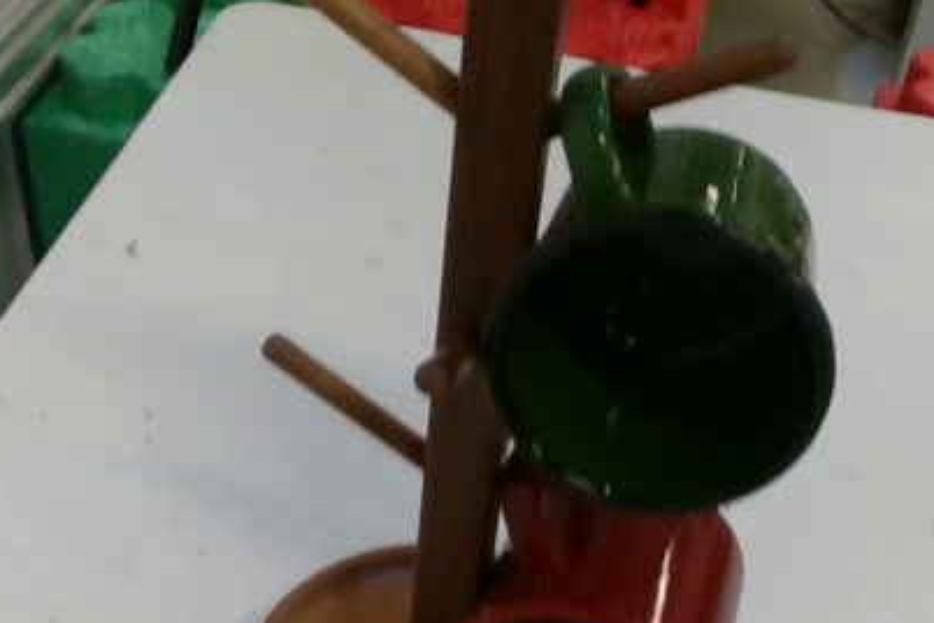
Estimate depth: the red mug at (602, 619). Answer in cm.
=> 42.1 cm
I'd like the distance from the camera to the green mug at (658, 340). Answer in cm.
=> 43.8 cm
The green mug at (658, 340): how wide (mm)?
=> 79 mm
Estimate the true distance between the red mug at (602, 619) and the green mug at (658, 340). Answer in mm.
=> 89 mm
